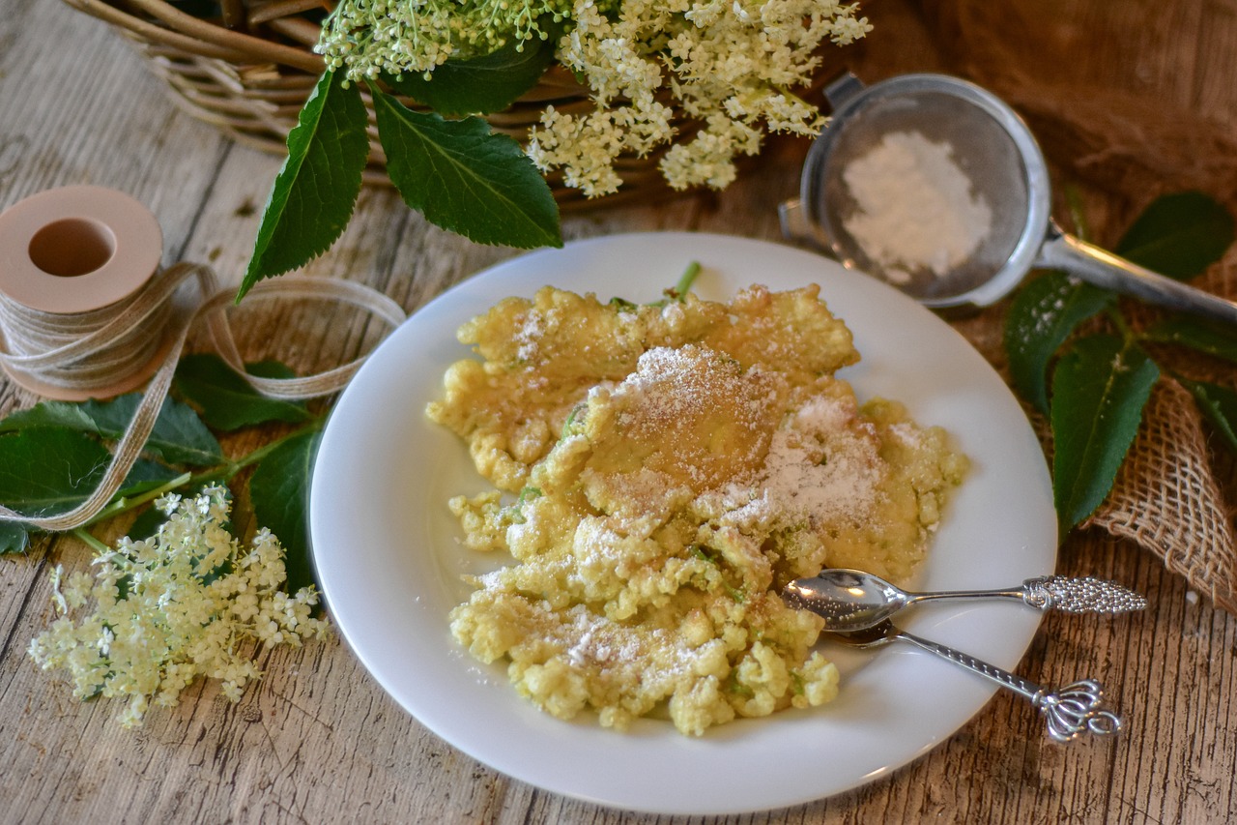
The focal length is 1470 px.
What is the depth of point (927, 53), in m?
0.706
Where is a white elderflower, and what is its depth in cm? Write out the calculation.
Position in the image: (175, 611)
Opposite edges: (34, 658), (283, 572)
Size in the image = sqrt((283 - 34)^2 + (658 - 572)^2) = 263 px
Physical size: about 9.1 cm
Depth = focal length * physical size / size in the image = 1470 * 9.1 / 263 = 50.9 cm
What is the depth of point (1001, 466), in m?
0.524
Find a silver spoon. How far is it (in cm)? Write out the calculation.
Position in the image: (886, 600)
Opposite edges: (787, 597), (1145, 600)
Size in the image = sqrt((1145 - 787)^2 + (600 - 597)^2) = 358 px
Physical size: about 12.0 cm
Depth = focal length * physical size / size in the image = 1470 * 12.0 / 358 = 49.3 cm
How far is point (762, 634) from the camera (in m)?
0.476
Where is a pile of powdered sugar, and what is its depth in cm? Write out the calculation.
Position in the image: (914, 207)
Opposite edges: (871, 149), (958, 265)
Size in the image = sqrt((958 - 871)^2 + (265 - 149)^2) = 145 px
Physical size: about 6.0 cm
Depth = focal length * physical size / size in the image = 1470 * 6.0 / 145 = 60.8 cm
